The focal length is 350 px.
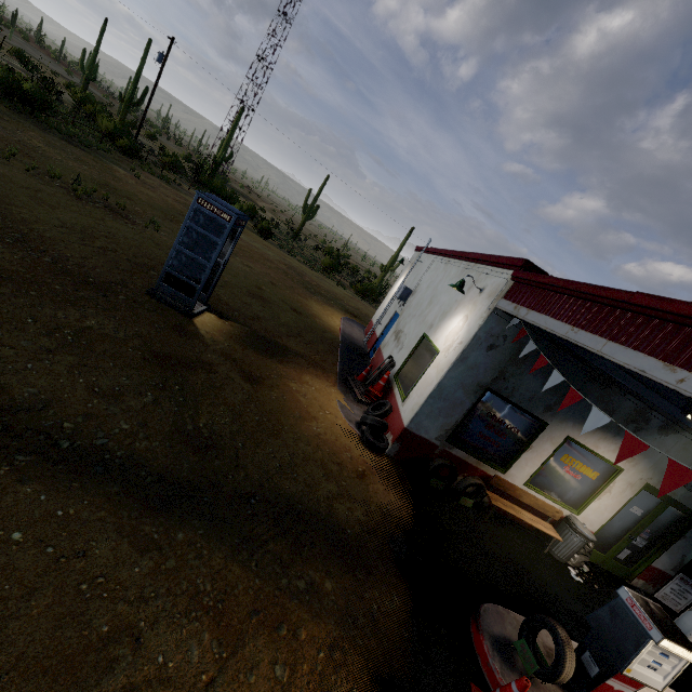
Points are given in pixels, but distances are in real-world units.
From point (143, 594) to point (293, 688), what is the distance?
1.61m

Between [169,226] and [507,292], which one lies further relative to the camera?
[169,226]

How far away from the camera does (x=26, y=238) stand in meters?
7.29

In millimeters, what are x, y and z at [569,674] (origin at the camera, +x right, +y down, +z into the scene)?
(2702, 3972, 4188)

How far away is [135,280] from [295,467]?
627 cm

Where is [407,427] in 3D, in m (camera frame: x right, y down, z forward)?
(1.38, 1.85, 7.82)

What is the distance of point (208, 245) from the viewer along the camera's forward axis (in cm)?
792

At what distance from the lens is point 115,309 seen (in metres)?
6.87

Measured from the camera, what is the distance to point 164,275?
812 cm

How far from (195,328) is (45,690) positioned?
21.3 feet

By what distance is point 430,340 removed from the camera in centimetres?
908

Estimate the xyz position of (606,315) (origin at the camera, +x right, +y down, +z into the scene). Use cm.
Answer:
(326, -39, 434)

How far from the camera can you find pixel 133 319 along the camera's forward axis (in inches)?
274

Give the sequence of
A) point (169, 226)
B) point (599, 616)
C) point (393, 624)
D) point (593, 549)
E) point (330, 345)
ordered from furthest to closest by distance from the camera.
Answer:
point (169, 226), point (330, 345), point (593, 549), point (599, 616), point (393, 624)

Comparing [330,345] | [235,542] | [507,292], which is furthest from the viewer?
[330,345]

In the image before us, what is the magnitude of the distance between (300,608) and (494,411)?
18.7ft

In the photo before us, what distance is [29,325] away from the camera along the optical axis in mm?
5137

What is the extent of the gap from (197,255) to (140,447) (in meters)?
4.97

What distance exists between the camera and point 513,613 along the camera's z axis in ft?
17.5

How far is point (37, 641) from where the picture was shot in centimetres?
253

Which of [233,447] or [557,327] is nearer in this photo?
[557,327]

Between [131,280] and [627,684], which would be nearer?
[627,684]

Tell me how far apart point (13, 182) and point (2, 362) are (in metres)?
8.55
